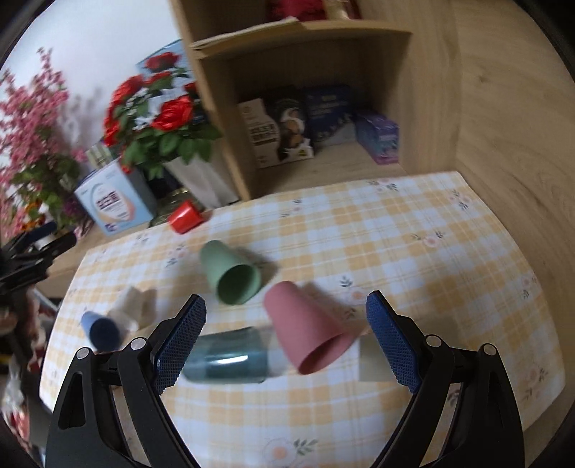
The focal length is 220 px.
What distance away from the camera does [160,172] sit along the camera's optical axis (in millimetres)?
386

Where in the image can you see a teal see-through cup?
[230,356]

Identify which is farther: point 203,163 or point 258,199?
point 258,199

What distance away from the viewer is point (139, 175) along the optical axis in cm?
58.6

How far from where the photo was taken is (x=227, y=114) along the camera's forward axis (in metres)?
0.412

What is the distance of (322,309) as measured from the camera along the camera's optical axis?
0.757 ft

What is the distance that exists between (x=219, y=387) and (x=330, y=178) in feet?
1.672

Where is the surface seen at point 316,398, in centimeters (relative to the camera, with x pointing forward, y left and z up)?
(20.4, -3.8, -18.2)

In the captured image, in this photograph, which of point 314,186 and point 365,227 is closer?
point 365,227

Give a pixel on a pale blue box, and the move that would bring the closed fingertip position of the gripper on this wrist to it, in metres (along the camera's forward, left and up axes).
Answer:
[111, 202], offset (0.437, 0.571, 0.158)

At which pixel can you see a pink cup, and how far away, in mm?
(306, 331), 202 mm

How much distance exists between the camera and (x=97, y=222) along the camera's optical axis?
2.019 feet

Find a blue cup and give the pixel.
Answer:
[101,329]

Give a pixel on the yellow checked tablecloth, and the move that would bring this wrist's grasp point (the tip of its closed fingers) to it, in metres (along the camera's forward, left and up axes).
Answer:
[395,234], offset (0.216, -0.190, 0.044)

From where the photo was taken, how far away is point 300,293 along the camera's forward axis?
258 mm

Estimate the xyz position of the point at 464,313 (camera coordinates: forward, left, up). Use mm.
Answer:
(216, -248, -102)

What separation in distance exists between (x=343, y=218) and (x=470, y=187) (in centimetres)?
34.9

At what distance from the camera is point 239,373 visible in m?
0.199

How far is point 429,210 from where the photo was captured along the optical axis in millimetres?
363

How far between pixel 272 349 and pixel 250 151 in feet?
1.665

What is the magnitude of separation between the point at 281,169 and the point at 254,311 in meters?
0.449

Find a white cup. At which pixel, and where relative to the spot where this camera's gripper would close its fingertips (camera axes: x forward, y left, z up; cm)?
(129, 306), offset (17.4, 26.7, -8.0)
